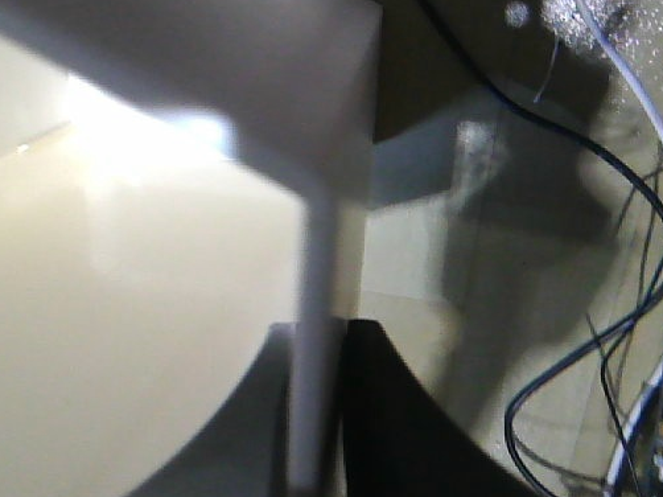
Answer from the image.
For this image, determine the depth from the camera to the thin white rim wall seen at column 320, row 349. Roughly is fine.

10 centimetres

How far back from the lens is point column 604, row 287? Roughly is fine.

60 centimetres

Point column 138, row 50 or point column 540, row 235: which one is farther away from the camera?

point column 540, row 235

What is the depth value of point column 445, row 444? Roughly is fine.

8 centimetres

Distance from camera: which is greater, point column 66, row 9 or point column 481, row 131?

point column 481, row 131

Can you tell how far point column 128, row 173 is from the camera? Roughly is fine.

52 centimetres

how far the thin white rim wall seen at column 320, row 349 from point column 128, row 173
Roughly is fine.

46 centimetres

